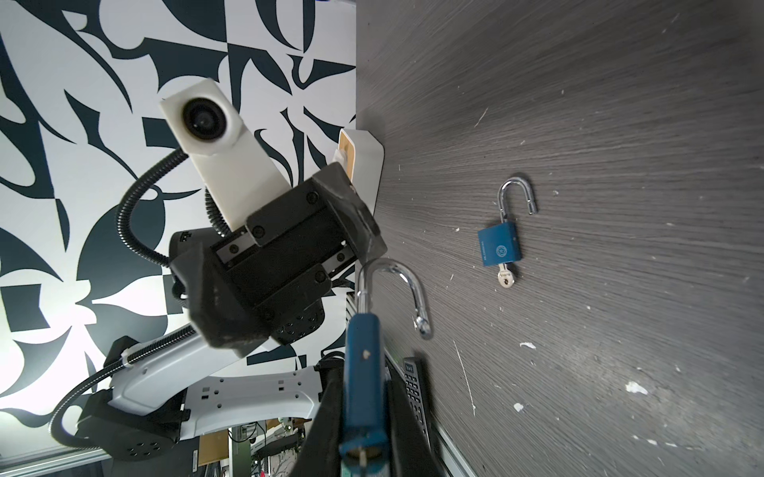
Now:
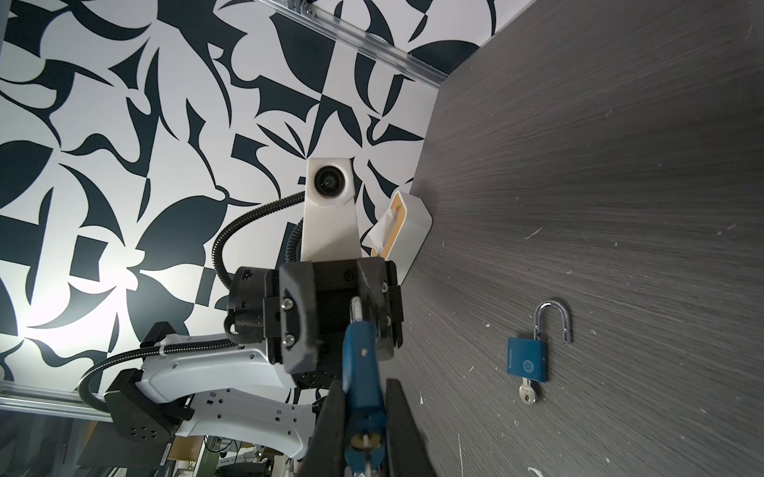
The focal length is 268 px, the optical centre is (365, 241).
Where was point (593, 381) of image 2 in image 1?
[563, 240]
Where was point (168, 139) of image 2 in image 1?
[61, 146]
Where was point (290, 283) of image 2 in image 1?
moved
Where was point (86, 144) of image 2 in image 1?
out of view
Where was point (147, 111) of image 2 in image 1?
[21, 119]
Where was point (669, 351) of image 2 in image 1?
[630, 179]
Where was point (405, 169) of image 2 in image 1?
[345, 106]
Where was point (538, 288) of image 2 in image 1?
[496, 171]
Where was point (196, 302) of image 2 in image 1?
[168, 312]
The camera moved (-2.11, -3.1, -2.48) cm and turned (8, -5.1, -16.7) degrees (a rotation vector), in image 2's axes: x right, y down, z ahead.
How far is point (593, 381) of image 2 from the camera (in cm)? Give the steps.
In image 1: (563, 240)
Lens distortion: small, but non-square pixels can throw off triangulation
Estimated depth ~ 21.2 cm
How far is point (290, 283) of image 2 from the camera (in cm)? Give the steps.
In image 1: it moved, so can't triangulate
Estimated depth ~ 16.2 cm
